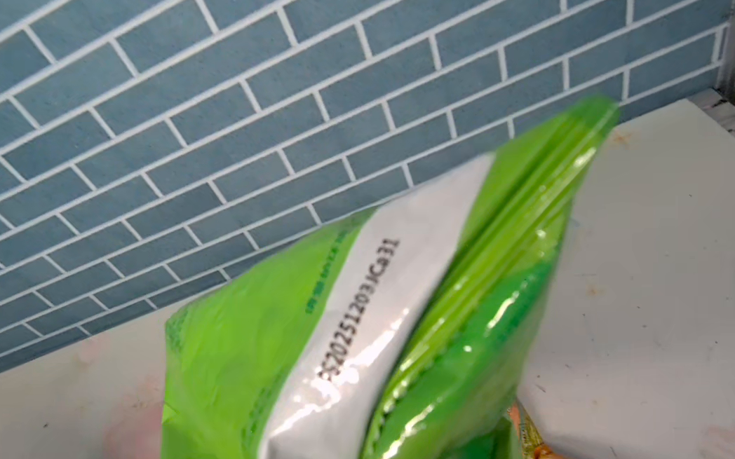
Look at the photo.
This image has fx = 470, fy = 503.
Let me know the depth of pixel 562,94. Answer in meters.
About 0.567 meters from the camera.

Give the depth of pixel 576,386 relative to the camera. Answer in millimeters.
Looks like 390 millimeters.

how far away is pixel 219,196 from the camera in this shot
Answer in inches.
About 22.5 inches.

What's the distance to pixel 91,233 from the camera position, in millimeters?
Close to 576 millimeters.

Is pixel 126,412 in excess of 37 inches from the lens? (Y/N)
N

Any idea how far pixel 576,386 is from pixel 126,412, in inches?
Around 19.1 inches, point to point.

